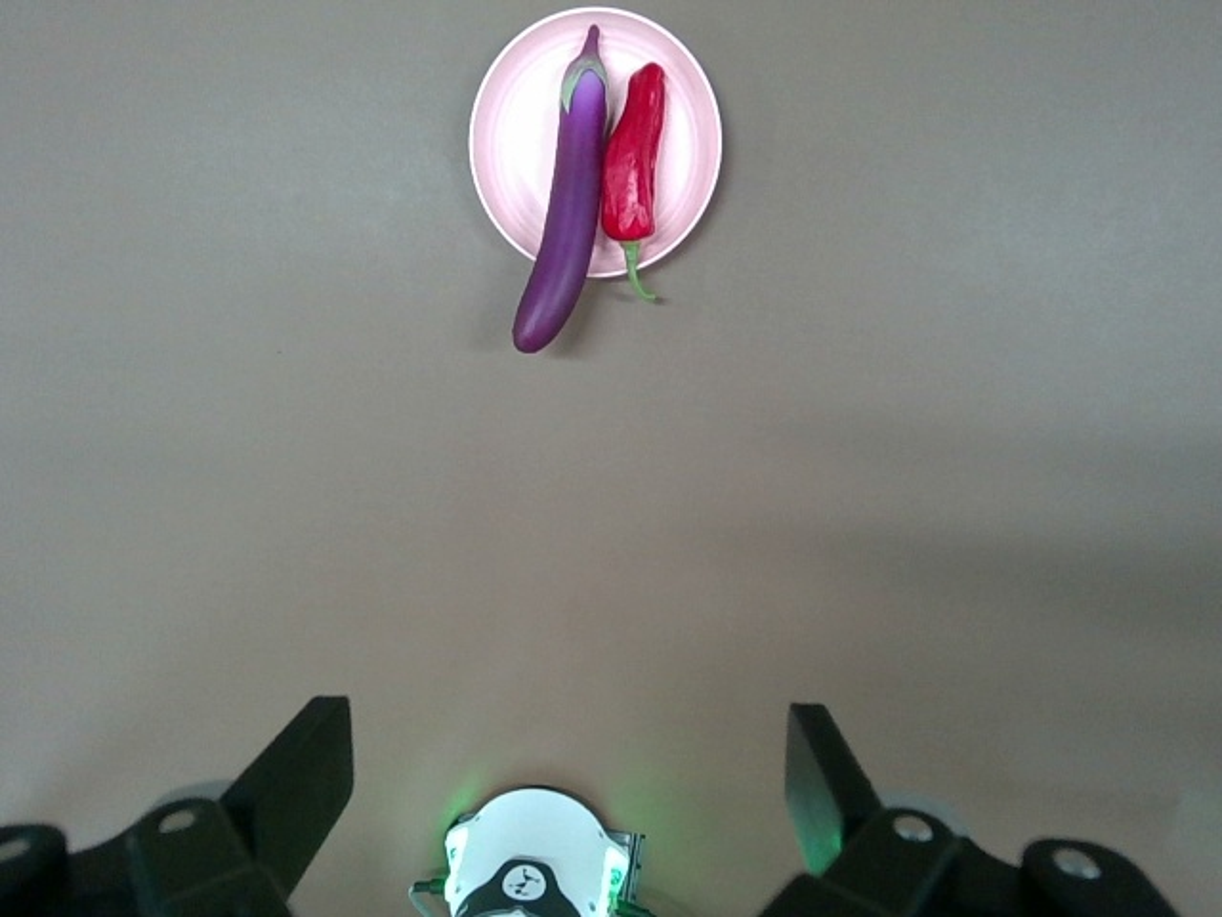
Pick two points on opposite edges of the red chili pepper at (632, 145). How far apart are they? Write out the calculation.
Physical size ≈ 14.6 cm
Edges: (626, 269), (637, 70)
Size in pixels = √((637 - 626)² + (269 - 70)²) = 199 px
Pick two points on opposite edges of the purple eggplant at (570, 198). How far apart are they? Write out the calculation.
Physical size ≈ 22.3 cm
Edges: (541, 348), (599, 59)
Size in pixels = √((599 - 541)² + (348 - 59)²) = 295 px
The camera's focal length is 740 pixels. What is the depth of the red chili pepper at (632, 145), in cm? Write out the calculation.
Distance from the camera = focal length · physical size / size in pixels = 740 · 14.6 / 199 = 54.3 cm
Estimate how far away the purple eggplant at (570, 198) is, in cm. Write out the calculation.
Distance from the camera = focal length · physical size / size in pixels = 740 · 22.3 / 295 = 55.9 cm
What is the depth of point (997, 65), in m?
0.568
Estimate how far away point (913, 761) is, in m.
0.719
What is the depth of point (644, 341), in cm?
63.5
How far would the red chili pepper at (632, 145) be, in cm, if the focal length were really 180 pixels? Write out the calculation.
Distance from the camera = focal length · physical size / size in pixels = 180 · 14.6 / 199 = 13.2 cm
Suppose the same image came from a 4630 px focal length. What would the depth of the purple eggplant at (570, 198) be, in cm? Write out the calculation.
Distance from the camera = focal length · physical size / size in pixels = 4630 · 22.3 / 295 = 350.0 cm
